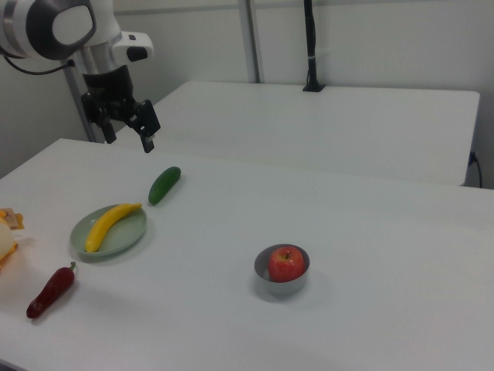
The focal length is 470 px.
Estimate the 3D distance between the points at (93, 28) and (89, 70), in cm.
8.6
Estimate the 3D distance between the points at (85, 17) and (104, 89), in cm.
13.8
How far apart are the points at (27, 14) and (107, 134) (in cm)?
31.0
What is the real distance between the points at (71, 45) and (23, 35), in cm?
6.1
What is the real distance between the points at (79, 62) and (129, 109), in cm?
11.1
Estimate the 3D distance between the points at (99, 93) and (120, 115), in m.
0.056
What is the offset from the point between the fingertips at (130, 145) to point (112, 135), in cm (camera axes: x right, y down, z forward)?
-3.9, -2.1, 1.2
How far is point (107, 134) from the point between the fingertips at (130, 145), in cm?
5.0
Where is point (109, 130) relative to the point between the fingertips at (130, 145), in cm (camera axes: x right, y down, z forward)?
-4.2, -3.0, 0.1
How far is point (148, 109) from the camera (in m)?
0.816
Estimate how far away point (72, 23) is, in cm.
65.3
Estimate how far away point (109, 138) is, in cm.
90.5
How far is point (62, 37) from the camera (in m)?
0.645
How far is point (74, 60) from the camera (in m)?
0.757
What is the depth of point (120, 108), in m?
0.826
